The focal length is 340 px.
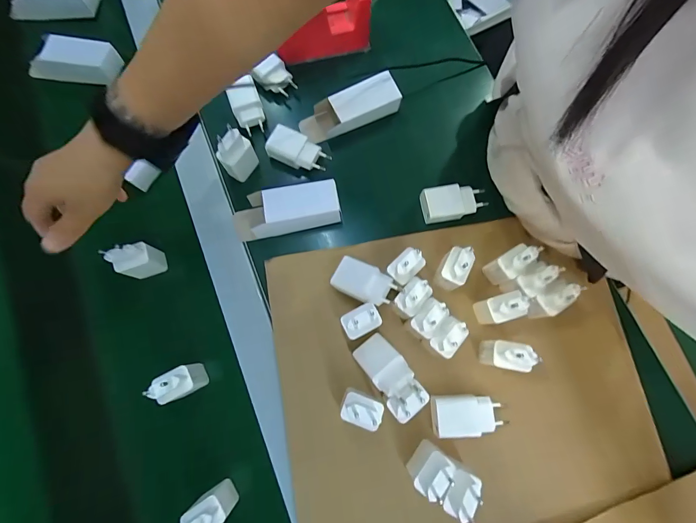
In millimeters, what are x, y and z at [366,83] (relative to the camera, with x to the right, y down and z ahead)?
(24, -229, 439)

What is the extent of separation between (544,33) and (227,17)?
216 mm

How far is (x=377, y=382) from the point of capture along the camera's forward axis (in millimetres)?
340

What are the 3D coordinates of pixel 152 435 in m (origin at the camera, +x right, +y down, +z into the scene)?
(-0.233, 0.207, 0.405)

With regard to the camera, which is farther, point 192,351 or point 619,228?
point 192,351

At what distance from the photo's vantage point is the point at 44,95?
1.719 ft

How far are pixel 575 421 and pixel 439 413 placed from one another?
0.518ft

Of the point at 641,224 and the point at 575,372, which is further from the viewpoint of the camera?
the point at 575,372

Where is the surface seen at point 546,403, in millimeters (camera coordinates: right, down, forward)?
(222, 159, 380)

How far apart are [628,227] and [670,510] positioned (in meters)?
0.478

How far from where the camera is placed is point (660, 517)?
43.2 centimetres

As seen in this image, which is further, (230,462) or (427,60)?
(427,60)

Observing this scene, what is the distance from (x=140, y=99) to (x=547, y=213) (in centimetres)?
38.9

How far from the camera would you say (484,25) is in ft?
2.017

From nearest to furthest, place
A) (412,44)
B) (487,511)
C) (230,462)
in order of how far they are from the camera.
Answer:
1. (487,511)
2. (230,462)
3. (412,44)

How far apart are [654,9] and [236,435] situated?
0.507 metres

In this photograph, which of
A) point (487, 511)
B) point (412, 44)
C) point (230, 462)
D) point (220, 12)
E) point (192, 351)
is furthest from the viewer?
point (412, 44)

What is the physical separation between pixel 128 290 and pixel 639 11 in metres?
0.526

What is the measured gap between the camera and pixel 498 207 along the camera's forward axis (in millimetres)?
426

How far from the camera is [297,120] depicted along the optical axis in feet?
1.680

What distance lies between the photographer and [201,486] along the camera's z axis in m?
0.385

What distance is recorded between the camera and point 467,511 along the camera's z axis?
0.301 m

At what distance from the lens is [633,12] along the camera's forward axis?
139 millimetres
